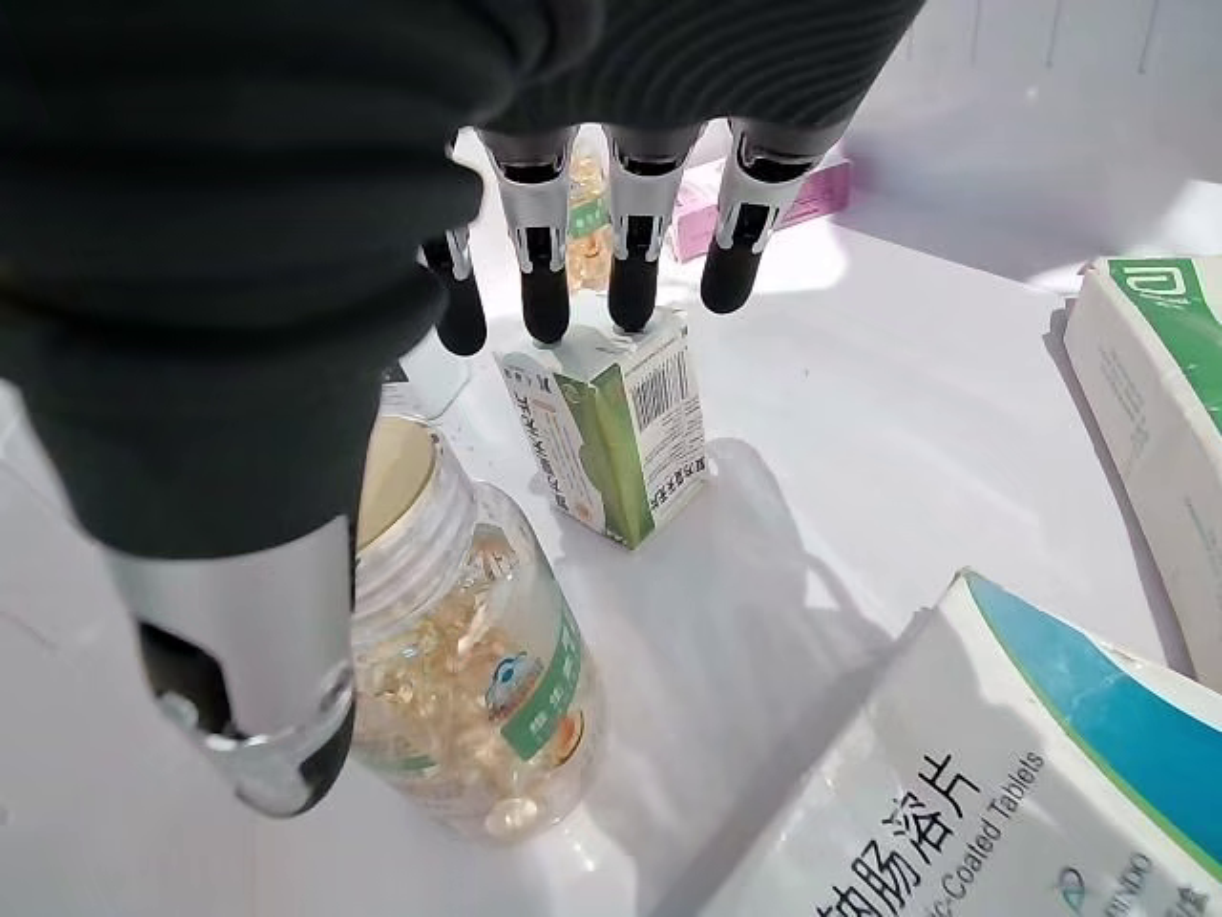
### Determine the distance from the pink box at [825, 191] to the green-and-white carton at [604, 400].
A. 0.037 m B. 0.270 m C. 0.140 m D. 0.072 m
B. 0.270 m

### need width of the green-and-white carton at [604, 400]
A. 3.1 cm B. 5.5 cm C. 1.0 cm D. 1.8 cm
B. 5.5 cm

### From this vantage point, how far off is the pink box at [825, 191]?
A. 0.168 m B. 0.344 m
B. 0.344 m

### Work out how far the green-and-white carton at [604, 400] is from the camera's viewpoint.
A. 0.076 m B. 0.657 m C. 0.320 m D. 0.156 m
D. 0.156 m

